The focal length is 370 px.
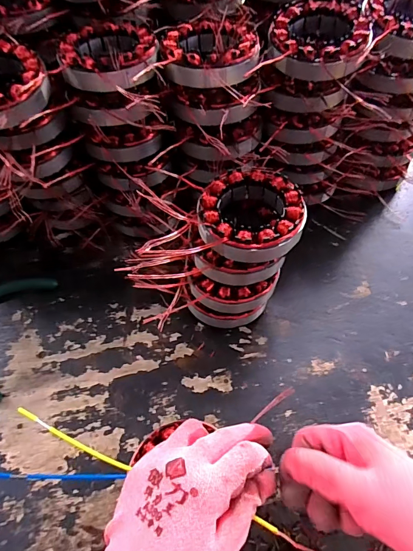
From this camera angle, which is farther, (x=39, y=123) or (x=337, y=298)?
(x=337, y=298)

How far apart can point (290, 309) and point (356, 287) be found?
79 mm

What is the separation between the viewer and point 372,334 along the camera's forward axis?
369 mm

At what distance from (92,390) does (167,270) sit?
0.436 ft

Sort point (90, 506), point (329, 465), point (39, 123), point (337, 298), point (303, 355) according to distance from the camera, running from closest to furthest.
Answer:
1. point (329, 465)
2. point (90, 506)
3. point (39, 123)
4. point (303, 355)
5. point (337, 298)

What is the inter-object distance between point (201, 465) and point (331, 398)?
153mm

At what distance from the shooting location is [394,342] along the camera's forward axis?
36.3 cm

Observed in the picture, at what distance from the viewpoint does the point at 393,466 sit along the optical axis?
0.742 feet

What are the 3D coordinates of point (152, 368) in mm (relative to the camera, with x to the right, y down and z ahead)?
(-52, 90, 352)

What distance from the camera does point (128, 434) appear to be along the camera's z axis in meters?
0.318

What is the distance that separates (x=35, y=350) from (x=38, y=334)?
1.7 centimetres

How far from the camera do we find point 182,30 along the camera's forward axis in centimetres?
33.7

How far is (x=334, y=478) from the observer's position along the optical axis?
0.230 m

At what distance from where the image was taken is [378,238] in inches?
17.17

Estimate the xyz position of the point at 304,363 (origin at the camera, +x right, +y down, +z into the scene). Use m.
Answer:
(0.094, 0.085, 0.352)

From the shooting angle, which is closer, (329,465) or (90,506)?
(329,465)

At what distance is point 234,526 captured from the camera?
0.232 metres

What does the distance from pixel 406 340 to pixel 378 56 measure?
0.896ft

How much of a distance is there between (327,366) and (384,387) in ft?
0.172

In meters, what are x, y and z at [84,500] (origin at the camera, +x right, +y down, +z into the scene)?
(-0.097, 0.179, 0.291)

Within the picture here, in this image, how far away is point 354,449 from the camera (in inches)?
9.59

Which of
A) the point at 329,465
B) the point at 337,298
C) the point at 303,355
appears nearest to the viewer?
the point at 329,465

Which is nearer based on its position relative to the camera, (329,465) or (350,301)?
(329,465)
